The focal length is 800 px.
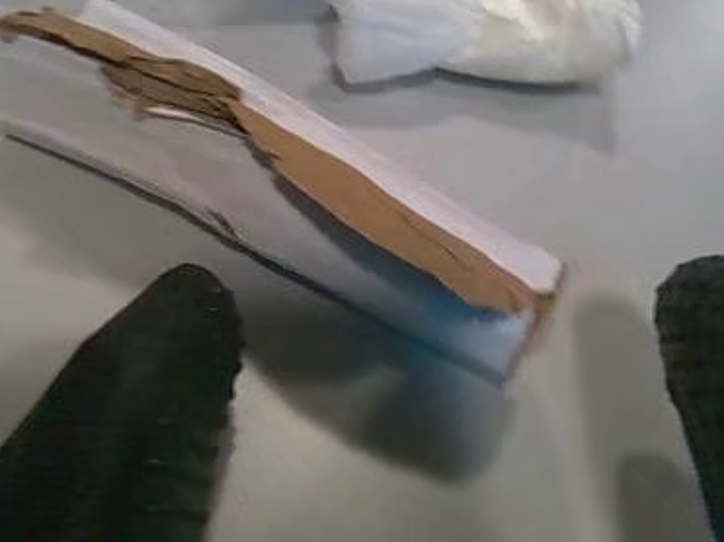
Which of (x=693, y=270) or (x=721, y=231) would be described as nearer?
(x=693, y=270)

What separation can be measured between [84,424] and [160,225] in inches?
2.44

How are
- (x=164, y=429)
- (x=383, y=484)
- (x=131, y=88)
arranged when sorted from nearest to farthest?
1. (x=164, y=429)
2. (x=383, y=484)
3. (x=131, y=88)

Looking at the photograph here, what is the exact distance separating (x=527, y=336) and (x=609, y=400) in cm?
1.5

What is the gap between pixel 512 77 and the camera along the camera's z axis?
0.526 feet

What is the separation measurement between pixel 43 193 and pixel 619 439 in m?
0.10

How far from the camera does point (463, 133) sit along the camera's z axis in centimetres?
15.1

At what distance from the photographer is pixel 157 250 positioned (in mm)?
124

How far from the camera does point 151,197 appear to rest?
0.13 metres

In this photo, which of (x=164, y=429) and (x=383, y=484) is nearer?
(x=164, y=429)

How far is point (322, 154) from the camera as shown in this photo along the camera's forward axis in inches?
4.62

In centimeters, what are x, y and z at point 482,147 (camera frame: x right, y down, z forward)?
(2.3, -2.3, 14.9)

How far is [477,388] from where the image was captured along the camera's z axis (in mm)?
113

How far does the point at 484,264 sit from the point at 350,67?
0.06 meters

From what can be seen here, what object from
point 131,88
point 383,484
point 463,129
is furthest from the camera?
point 463,129

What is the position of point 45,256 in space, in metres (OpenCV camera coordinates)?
(-0.048, -0.002, 0.122)

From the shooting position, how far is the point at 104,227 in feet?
0.41

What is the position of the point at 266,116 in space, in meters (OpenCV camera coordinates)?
(-0.015, -0.024, 0.121)

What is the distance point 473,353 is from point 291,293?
28 mm

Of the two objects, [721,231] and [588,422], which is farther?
[721,231]

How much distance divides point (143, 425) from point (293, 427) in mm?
35

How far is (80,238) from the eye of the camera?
0.12 m

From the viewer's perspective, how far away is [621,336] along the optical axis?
0.12 m
